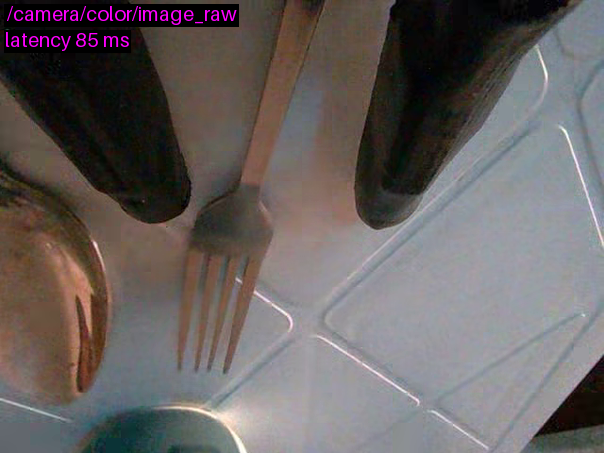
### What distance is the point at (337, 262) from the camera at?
124 mm

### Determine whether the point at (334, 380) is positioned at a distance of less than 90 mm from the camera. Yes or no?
No

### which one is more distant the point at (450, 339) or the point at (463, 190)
The point at (450, 339)

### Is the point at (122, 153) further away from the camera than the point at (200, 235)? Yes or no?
No

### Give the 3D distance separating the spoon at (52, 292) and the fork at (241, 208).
56 mm

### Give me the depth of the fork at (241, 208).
111 mm

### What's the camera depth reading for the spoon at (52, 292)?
104 mm

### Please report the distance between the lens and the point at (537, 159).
112 mm

